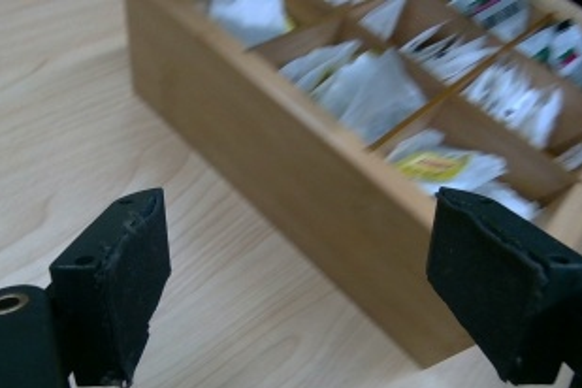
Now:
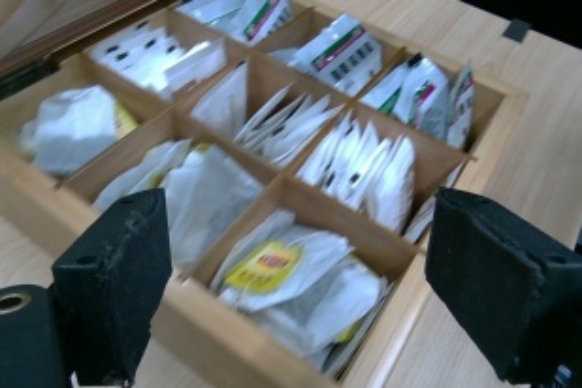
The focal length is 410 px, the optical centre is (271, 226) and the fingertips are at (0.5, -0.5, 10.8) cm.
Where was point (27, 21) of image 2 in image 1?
out of view
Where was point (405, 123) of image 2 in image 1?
[556, 76]
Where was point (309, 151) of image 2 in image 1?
[473, 77]
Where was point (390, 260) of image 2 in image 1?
[543, 188]
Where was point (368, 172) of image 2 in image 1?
[523, 108]
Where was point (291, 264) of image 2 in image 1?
[457, 166]
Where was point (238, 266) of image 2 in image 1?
[400, 162]
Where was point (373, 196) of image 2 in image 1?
[529, 129]
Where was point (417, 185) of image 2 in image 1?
[555, 137]
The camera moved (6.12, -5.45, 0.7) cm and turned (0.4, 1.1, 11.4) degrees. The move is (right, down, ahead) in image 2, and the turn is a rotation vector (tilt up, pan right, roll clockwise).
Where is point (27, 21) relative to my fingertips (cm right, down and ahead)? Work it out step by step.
Same point in image 1: out of view, so can't triangulate
Depth ≈ 13.5 cm
Right of the camera = (x − centre x) × depth / focal length = (27 − 271) × 13.5 / 410 = -8.0 cm
Down from the camera = (y − centre y) × depth / focal length = (21 − 226) × 13.5 / 410 = -6.8 cm
From the fingertips = (right, down, depth) − fingertips = (-8.0, -6.8, 13.5) − (0.5, -0.5, 10.8) = (-8.5, -6.3, 2.7) cm
If I closed now, would that point be between the fingertips? no
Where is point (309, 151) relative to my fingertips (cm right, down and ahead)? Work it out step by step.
Same point in image 1: (473, 77)
Lens distortion: small
Without the rotation = (473, 77) rotated by (-0.4, -1.1, -11.4) degrees = (430, 46)
Disparity in x = 430 − 309 = 121 px
Pixels from centre = 430 − 271 = 159 px
Depth = (focal length × move right − pixels from centre × move ahead) / disparity = (410 × 6.12 − 159 × 0.7) / 121 = (2509.2 − 111.3) / 121 = 2397.9 / 121 = 19.8 cm
Right of the camera = (x − centre x) × depth / focal length = (309 − 271) × 19.8 / 410 = 1.8 cm
Down from the camera = (y − centre y) × depth / focal length = (151 − 226) × 19.8 / 410 = -3.6 cm
From the fingertips = (right, down, depth) − fingertips = (1.8, -3.6, 19.8) − (0.5, -0.5, 10.8) = (1.3, -3.1, 9.0) cm
If I closed now, would that point be between the fingertips? no
